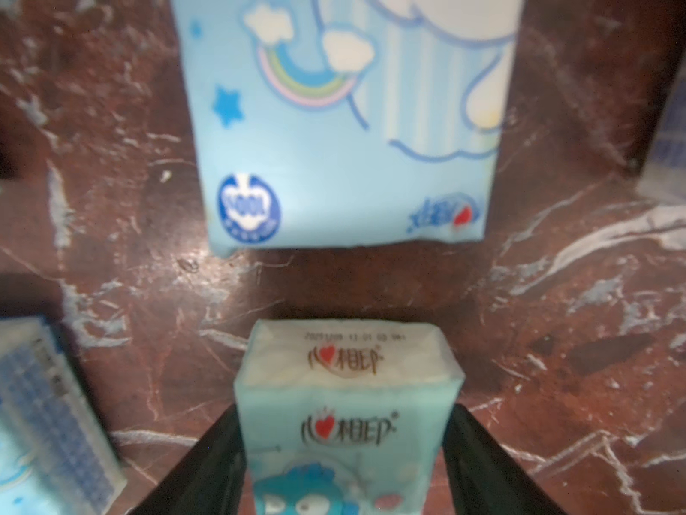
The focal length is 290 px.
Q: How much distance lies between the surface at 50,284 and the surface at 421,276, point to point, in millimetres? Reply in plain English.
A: About 109 mm apart.
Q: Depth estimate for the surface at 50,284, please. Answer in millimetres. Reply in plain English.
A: It's 85 mm away.
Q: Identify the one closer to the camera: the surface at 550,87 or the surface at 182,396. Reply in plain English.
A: The surface at 550,87 is the nearer one.
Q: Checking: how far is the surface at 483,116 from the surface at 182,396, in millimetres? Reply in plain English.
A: It's about 119 mm.
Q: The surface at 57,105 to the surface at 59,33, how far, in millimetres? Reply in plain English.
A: About 14 mm, straight-line.
